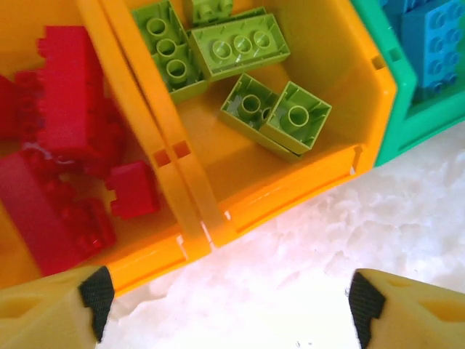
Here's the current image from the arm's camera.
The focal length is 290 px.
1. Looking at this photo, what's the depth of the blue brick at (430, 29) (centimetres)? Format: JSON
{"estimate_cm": 19.4}
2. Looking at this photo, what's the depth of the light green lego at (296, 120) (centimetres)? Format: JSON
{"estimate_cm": 18.0}
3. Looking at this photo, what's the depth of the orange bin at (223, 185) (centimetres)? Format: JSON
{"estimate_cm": 20.7}
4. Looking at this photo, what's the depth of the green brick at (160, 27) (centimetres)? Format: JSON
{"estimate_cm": 19.4}
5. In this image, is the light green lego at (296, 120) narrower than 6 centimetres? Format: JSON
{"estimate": true}
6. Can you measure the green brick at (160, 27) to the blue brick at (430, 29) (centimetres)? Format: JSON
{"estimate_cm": 18.5}
